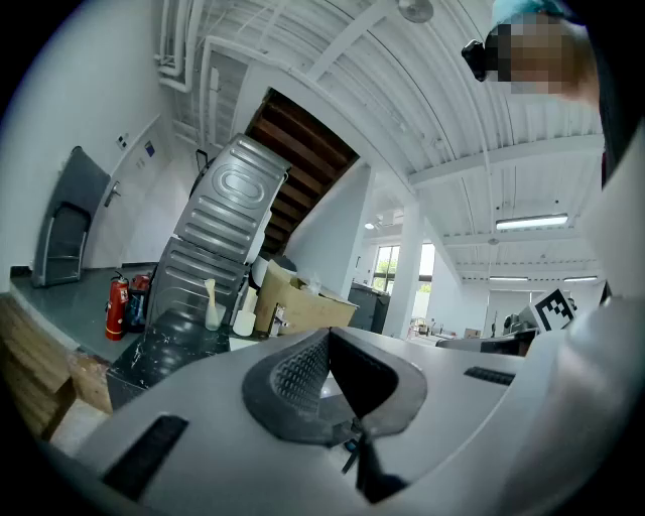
Point column 326, row 123 and point column 414, row 202: distance (m)? 1.55
Point column 353, row 200 and point column 335, row 213: distance (m)? 0.29
Point column 378, row 204 and point column 424, row 140: distance (m)? 1.43
Looking at this photo, what's the depth of point column 414, row 202 (m)? 1.92
Estimate depth: point column 443, row 185. [m] 1.72
